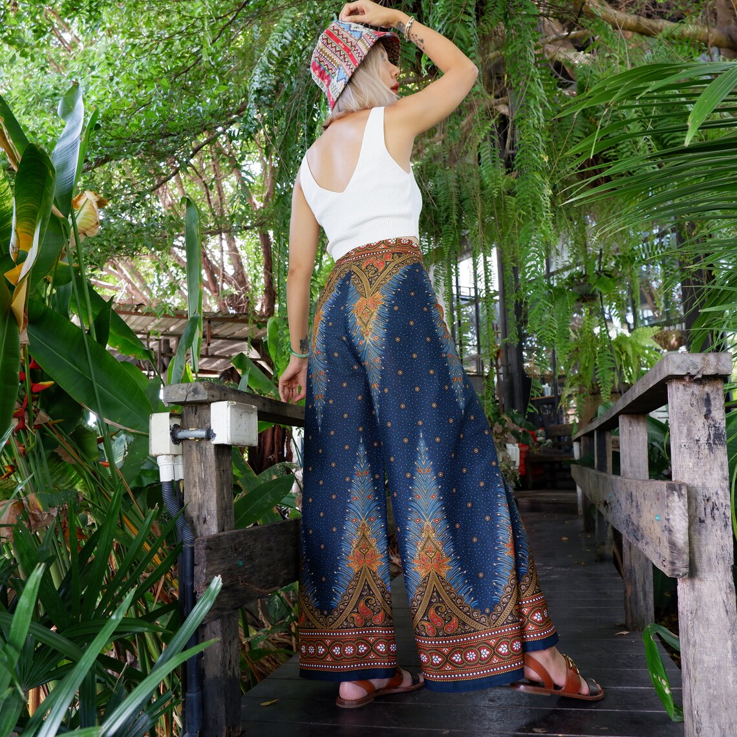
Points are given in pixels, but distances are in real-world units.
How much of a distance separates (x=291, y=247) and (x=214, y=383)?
504mm

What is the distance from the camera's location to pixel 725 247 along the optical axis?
1.10 metres

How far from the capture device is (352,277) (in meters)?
1.44

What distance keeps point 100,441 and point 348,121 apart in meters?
0.91

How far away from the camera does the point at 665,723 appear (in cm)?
124

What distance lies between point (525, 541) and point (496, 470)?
0.15 m

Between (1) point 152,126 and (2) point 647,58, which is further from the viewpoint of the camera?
(1) point 152,126

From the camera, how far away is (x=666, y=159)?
91cm

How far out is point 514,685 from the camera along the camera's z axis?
55.2 inches

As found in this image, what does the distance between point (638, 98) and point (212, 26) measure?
2.05 meters

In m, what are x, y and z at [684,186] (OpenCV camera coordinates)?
(0.46, -0.26, 0.99)

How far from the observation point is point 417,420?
1.37m

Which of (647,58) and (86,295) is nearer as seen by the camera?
(86,295)

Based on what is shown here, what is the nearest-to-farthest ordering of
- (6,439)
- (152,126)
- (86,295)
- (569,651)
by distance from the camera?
(6,439) → (86,295) → (569,651) → (152,126)

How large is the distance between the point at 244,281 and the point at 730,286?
6.79 m

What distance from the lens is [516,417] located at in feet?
22.6

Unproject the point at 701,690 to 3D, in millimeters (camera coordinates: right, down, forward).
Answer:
(491, 475, 1000)

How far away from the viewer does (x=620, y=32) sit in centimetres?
174

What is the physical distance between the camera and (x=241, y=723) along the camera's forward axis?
4.34 ft

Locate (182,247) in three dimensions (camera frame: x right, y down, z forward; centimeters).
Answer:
(-140, -91, 512)

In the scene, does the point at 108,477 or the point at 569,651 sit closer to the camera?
the point at 108,477

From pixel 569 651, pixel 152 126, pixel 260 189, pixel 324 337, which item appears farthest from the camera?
pixel 260 189

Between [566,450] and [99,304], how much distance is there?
6.99 m
